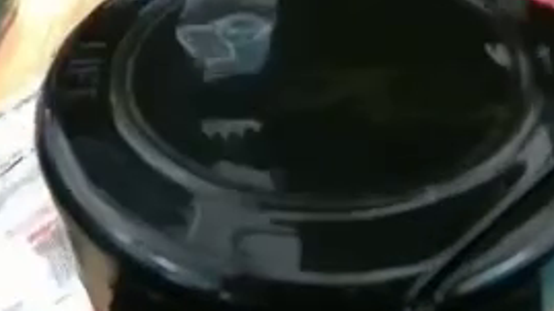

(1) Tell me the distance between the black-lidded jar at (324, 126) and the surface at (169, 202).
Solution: My estimate is 1.3 cm.
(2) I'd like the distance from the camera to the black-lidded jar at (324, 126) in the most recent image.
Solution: Somewhere near 5.0 cm.
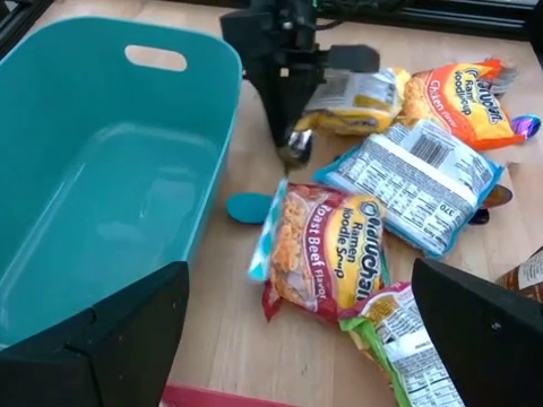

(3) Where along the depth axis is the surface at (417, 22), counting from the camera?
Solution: Its depth is about 54.4 cm.
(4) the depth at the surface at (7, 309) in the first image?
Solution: Around 20.9 cm.
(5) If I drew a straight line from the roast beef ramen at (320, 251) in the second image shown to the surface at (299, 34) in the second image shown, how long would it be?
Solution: It's about 18.9 cm.
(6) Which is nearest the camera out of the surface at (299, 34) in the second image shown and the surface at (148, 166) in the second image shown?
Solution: The surface at (299, 34) in the second image shown, I think.
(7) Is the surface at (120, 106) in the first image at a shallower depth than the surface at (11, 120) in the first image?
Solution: yes
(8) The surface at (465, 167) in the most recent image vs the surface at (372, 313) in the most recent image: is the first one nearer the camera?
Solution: no
